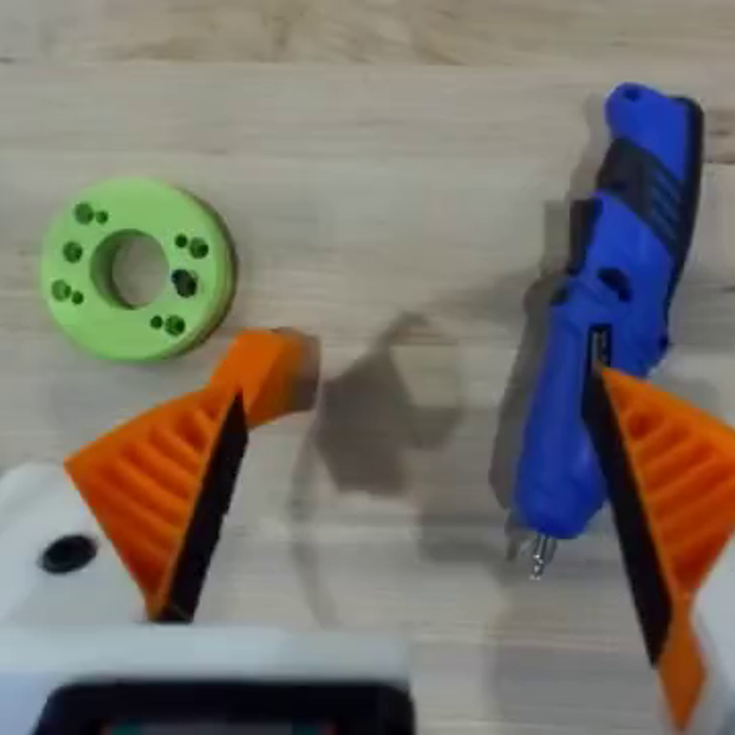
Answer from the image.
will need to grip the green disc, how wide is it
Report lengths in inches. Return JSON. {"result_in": 3.6}
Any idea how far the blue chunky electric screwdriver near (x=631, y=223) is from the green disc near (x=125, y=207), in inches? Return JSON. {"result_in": 9.2}
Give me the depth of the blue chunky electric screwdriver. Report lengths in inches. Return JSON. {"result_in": 12.8}
